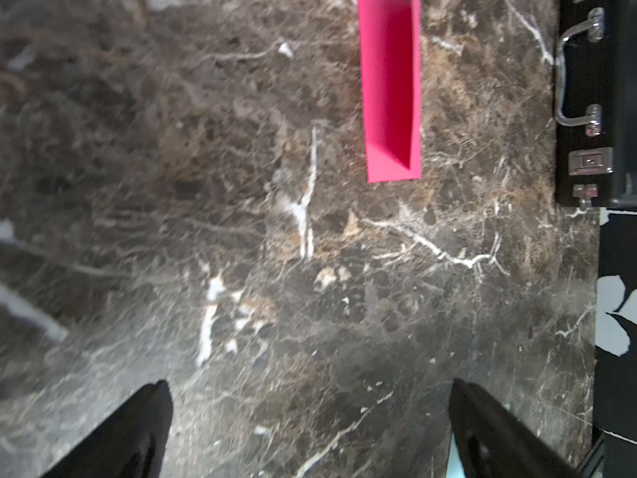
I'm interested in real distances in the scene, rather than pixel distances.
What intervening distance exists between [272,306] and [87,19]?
0.451 feet

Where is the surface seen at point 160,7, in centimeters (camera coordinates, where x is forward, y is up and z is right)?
(12.2, 9.1, -6.6)

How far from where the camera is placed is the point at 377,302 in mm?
214

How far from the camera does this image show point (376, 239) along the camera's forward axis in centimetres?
21.0

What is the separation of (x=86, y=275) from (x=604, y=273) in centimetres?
81.1

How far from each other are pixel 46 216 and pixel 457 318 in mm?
287

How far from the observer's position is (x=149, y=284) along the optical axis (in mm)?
129

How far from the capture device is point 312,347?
18.2cm

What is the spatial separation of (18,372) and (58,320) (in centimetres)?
1.9

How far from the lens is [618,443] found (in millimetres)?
608

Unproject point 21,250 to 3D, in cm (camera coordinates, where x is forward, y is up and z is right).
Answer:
(10.4, -0.4, -10.2)

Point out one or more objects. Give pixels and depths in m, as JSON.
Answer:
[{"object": "black case", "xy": [603, 79], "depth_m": 0.358}, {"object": "folded pink paper", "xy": [391, 84], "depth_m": 0.208}]

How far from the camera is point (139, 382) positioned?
12.9 cm

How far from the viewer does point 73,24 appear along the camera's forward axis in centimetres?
10.6

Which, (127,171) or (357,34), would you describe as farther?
(357,34)

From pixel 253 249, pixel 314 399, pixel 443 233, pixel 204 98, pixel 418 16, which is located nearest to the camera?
pixel 204 98

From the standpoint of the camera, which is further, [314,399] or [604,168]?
[604,168]

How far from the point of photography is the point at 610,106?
356 millimetres
